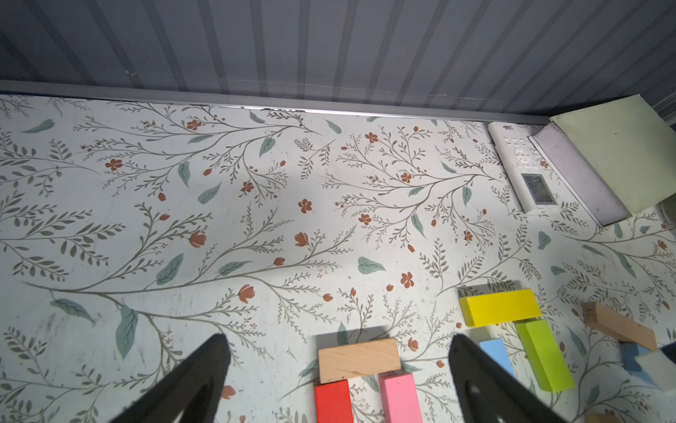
> From the camera, which is not to the right of the other, the plain tan block near (364, 359) or the white remote?
the plain tan block
> Suppose the image is rotated so its right edge becomes the top edge. Would the plain tan block near (364, 359) be below or above the lime green rectangular wooden block near (545, 357)?
below
> If you crop this photo from the top edge downward, is the yellow block near (501, 307) the last of the two to be cut away, compared with the white remote?
yes
> If you stood where the camera is, facing the same way, which way, right or left, would you turn your head to look straight at the white remote?
right
> Reading the photo left to right like a line of English text, do you come to the light blue block near (498, 351) after or before the photo's centre?
after
> Pulled directly away from the camera, would the white remote lead the way ahead of the light blue block near (498, 351)?
yes
